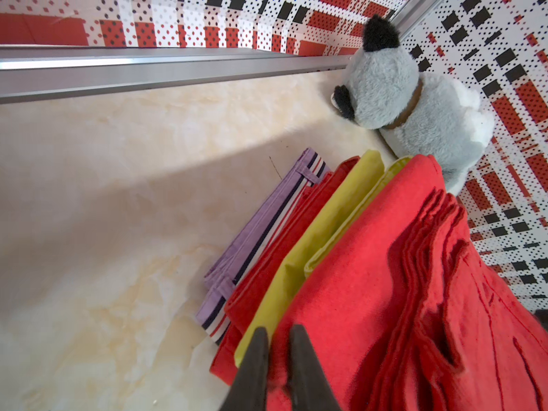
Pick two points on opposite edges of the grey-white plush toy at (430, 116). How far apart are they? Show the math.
Real span ≈ 23.0 cm
Edge pixels: (351, 58), (482, 154)
Span in pixels = sqrt((482 - 351)^2 + (154 - 58)^2) = 162 px
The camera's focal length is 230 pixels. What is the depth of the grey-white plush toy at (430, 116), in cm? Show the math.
Distance from the camera = focal length * real span / span in pixels = 230 * 23.0 / 162 = 32.7 cm
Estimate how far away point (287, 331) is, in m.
0.095
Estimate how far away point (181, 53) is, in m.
0.277
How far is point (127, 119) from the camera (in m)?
0.203
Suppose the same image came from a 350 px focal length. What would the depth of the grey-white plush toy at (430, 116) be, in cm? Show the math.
Distance from the camera = focal length * real span / span in pixels = 350 * 23.0 / 162 = 49.7 cm
